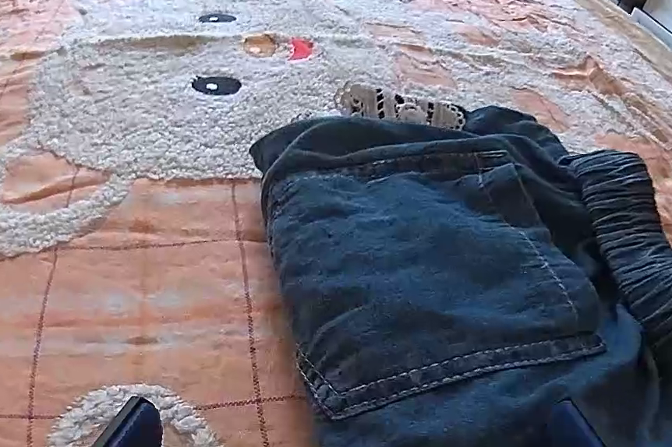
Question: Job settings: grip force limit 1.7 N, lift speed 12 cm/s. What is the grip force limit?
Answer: The grip force limit is 1.7 N.

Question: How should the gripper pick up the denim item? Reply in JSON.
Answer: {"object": "denim garment", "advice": "Pinch a thick fold of the fabric, lift slowly, and avoid catching the cover underneath."}

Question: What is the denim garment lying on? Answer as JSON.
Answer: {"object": "denim garment", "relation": "on", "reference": "peach-orange cover with a fluffy white design"}

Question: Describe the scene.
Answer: A dark blue denim garment with a stitched pocket and a gathered elastic band lies on a peach-orange cover. The cover has a fluffy white animal-like face and thin dark grid lines. Two dark gripper tips show at the bottom edge.

Question: The stitched back pocket at <431, 275> is how far from the pants at <454, 306>? (in centimeters)
Answer: That's roughly 1.3 cm.

Question: Would you mind estimating how wide the stitched back pocket at <431, 275> is? (in centimeters)
Answer: My estimate is 9.5 cm.

